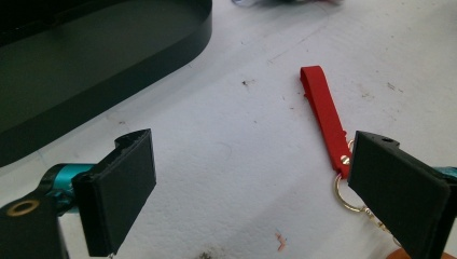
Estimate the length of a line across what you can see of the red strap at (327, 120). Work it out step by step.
Actual span ≈ 1.7 cm
Endpoints: (319, 124), (337, 117)
Span in pixels = √((337 − 319)² + (124 − 117)²) = 19 px
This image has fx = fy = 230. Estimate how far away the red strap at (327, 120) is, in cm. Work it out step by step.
Distance = focal length × actual span ÷ span in pixels = 230 × 1.7 ÷ 19 = 20.6 cm
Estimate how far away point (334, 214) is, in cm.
16.5
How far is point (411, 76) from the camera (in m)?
0.24
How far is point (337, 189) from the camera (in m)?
0.17
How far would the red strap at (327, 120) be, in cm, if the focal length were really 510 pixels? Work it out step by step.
Distance = focal length × actual span ÷ span in pixels = 510 × 1.7 ÷ 19 = 45.6 cm
